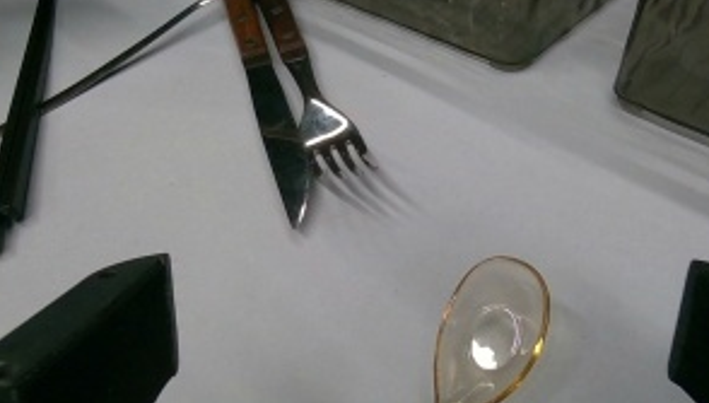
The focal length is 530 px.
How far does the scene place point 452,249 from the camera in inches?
6.51

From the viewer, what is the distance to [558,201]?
0.563 ft

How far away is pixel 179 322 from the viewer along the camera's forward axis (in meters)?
0.161

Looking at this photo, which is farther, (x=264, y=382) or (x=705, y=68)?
(x=705, y=68)

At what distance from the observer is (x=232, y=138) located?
0.220 meters

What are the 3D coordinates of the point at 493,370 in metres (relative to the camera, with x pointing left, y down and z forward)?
(-0.037, 0.045, 0.136)

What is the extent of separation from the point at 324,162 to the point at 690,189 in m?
0.125

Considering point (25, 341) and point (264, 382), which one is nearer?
point (25, 341)

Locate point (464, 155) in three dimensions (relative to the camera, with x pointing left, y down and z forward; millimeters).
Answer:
(-40, -17, 193)

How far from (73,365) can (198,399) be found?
0.294ft

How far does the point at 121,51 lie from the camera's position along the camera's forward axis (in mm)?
285

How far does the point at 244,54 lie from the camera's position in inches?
9.87

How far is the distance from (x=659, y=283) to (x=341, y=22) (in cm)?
19.2

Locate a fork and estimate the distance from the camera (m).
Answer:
(324, 114), 0.215 m

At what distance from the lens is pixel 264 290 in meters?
0.165

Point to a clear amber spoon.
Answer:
(485, 343)

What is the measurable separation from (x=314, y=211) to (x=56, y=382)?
12.9 centimetres

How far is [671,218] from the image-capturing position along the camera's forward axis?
0.160 meters

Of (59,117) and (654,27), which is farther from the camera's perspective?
(59,117)
